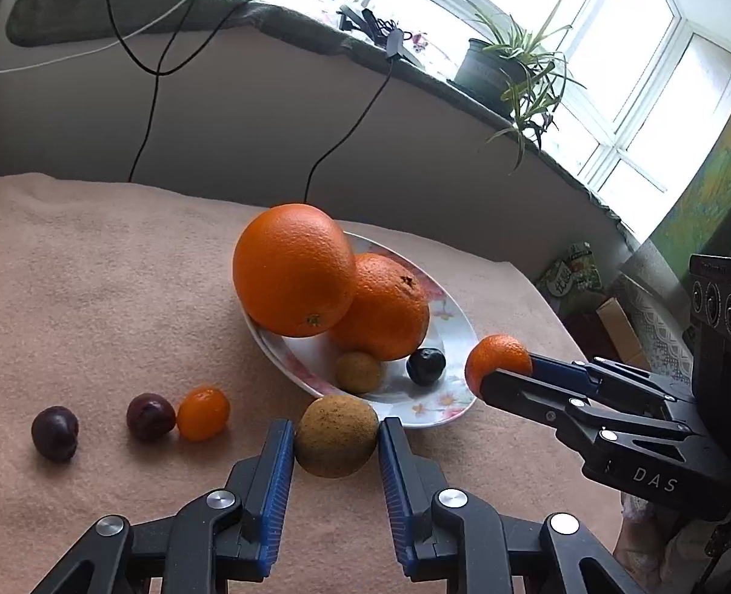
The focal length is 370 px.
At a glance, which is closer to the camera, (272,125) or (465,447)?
(465,447)

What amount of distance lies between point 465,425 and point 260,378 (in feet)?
0.486

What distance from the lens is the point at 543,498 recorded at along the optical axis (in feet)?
0.745

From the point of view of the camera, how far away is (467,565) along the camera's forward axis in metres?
0.055

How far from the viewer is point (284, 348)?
20.2cm

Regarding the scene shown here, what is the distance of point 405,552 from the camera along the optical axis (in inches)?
2.59

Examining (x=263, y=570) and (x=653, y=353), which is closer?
(x=263, y=570)

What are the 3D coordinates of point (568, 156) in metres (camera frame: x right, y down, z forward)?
(1.131, -0.796, 1.744)

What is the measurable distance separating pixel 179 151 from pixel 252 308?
335 millimetres

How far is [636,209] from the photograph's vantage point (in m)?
1.656

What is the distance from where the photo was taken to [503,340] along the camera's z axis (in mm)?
184

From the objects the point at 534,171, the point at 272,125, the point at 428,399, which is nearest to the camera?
the point at 428,399

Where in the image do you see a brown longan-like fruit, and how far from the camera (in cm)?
(337, 436), 10.9 cm

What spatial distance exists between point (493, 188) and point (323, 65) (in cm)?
38.3

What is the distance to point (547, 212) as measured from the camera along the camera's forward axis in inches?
29.21

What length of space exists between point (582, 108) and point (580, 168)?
0.432 meters

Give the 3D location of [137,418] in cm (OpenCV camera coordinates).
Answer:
(-10.1, 5.3, 13.7)

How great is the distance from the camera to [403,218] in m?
0.613
